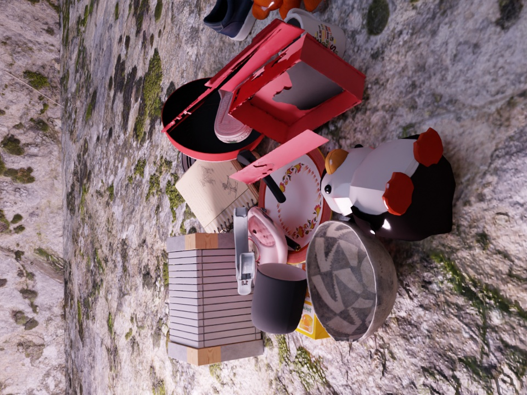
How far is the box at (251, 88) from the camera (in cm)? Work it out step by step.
Edge pixels: (166, 132), (286, 22)
Real size ≈ 25.1 cm
Size in pixels = √((286 - 166)² + (132 - 22)²) = 163 px
Focal length ≈ 500 px
Depth = focal length · real size / size in pixels = 500 · 25.1 / 163 = 77.0 cm
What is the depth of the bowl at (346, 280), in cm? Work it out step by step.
Edge pixels: (351, 223), (351, 341)
Real size ≈ 17.3 cm
Size in pixels = 341 - 223 = 118 px
Depth = focal length · real size / size in pixels = 500 · 17.3 / 118 = 73.3 cm
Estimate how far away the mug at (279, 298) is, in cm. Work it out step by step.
Edge pixels: (277, 263), (277, 334)
Real size ≈ 11.9 cm
Size in pixels = 334 - 263 = 71 px
Depth = focal length · real size / size in pixels = 500 · 11.9 / 71 = 83.8 cm
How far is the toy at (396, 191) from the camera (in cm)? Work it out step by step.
Edge pixels: (321, 184), (455, 184)
Real size ≈ 18.2 cm
Size in pixels = 455 - 321 = 134 px
Depth = focal length · real size / size in pixels = 500 · 18.2 / 134 = 67.9 cm
